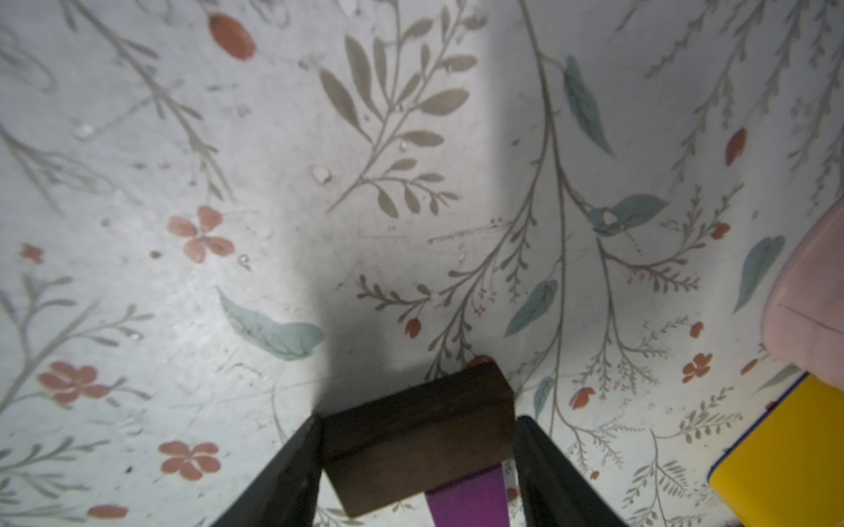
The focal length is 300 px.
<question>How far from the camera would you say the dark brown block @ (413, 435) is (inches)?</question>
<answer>3.4</answer>
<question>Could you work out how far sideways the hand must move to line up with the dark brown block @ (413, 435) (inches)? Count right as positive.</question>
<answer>-0.1</answer>
